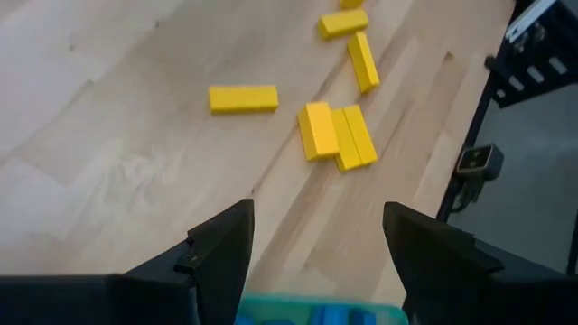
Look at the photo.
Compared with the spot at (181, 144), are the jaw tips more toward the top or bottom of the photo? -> bottom
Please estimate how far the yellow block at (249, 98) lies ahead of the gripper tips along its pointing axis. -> about 22.8 centimetres
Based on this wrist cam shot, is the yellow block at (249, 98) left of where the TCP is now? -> yes
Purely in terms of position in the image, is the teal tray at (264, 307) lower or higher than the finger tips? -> lower
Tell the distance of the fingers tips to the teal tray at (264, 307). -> about 22.3 centimetres
